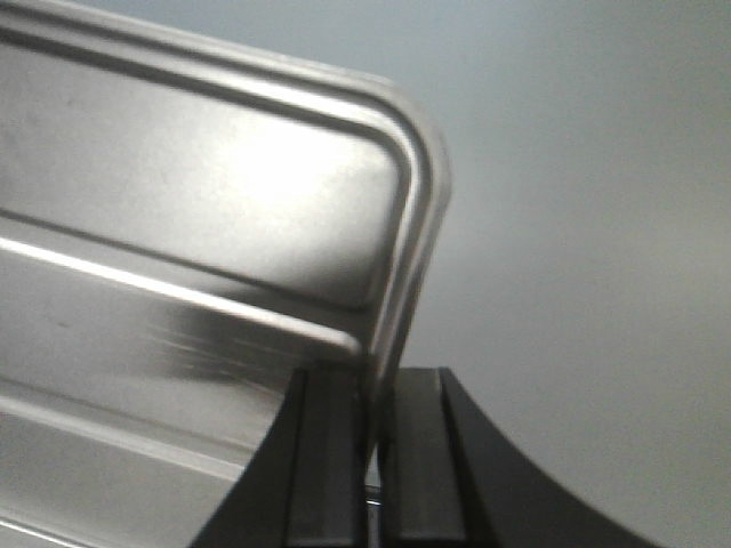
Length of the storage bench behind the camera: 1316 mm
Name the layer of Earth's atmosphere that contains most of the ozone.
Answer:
The stratosphere
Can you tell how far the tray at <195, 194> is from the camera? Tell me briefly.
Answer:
Along the camera's viewing axis, the tray at <195, 194> is 12.0 centimeters out.
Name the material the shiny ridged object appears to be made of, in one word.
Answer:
Metal
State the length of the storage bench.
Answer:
1316 mm
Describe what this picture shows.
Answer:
A dark two-fingered gripper is positioned at the rim of a shiny silver tray with raised ridges, which rests on a plain grayish surface.
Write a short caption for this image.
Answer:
Gripper at the edge of a silver tray
